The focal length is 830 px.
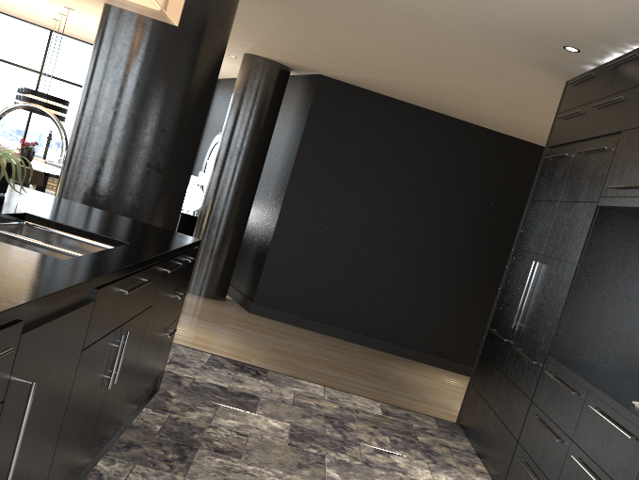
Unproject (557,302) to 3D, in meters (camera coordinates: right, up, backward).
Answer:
(1.29, -0.34, -4.41)

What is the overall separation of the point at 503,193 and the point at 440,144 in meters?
0.90

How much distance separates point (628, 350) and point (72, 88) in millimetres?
11698

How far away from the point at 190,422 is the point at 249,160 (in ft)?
18.4

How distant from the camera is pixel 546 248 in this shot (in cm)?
494

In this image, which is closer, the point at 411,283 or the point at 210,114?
the point at 411,283

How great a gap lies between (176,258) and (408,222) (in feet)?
18.9

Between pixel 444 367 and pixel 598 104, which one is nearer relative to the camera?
pixel 598 104

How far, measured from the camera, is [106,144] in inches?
213

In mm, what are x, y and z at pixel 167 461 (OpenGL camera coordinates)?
(-643, -935, -3490)

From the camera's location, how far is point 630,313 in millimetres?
4292

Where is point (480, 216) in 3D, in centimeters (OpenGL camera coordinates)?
(181, 26, -929)

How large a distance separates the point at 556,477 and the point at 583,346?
0.90 metres

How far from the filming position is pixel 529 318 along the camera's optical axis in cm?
483

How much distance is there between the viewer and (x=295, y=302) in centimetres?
934

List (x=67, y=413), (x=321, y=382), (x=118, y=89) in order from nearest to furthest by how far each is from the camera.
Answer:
1. (x=67, y=413)
2. (x=118, y=89)
3. (x=321, y=382)

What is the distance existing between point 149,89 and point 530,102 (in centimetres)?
323

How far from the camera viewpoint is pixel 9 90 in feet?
45.2

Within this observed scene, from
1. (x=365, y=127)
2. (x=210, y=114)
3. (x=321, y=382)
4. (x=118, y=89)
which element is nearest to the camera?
(x=118, y=89)

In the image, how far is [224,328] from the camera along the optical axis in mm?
7981

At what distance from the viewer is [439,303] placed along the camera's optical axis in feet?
30.6

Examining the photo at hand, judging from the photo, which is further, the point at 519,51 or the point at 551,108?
the point at 551,108

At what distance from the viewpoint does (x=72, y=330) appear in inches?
90.8
